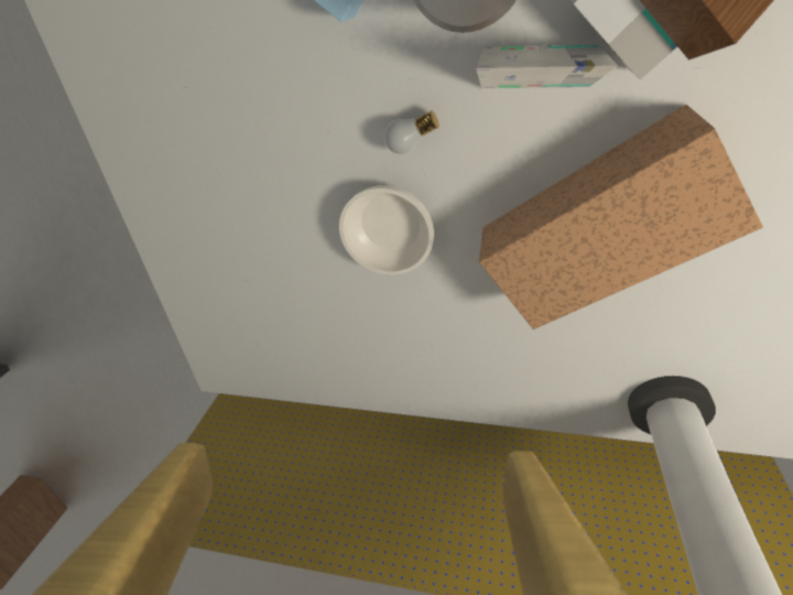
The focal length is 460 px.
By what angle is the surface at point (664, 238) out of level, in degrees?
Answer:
0 degrees.
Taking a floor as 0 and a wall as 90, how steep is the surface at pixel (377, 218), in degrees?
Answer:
0 degrees.
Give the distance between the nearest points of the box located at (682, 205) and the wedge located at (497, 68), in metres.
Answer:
0.057 meters.
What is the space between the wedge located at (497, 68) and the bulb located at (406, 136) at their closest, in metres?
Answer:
0.045 meters.
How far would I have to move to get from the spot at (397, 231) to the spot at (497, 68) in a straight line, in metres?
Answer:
0.217 meters.
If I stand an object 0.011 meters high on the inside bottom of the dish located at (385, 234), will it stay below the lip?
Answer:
Yes.
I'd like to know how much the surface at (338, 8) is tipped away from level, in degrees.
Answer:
1 degree.
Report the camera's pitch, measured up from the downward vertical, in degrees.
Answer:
38 degrees.
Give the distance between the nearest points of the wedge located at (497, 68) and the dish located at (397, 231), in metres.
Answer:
0.113 meters.
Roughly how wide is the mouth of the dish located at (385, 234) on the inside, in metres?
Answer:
0.091 meters.
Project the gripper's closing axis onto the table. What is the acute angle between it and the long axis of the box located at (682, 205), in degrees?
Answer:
41 degrees.
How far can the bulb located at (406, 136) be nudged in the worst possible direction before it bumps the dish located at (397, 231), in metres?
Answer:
0.033 meters.
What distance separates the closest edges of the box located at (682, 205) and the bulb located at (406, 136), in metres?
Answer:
0.109 meters.
